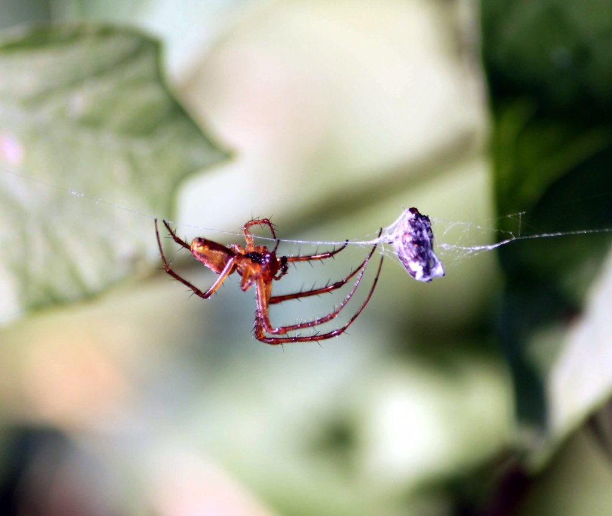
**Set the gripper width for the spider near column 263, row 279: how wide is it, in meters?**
Around 0.011 meters across.

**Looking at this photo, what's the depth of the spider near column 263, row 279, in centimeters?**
That's 8.4 centimeters.

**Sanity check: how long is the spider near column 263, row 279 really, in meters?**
0.020 meters or so.

